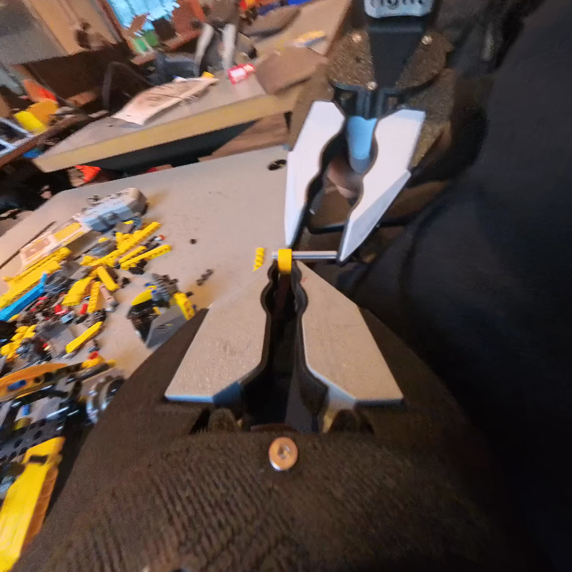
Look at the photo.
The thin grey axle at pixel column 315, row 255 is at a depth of 0.146 meters.
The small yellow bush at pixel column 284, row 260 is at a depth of 0.143 meters.
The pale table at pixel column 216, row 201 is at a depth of 0.385 meters.
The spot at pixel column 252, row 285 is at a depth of 0.109 meters.
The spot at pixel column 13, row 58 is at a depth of 4.391 meters.
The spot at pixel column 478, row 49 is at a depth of 0.540 meters.
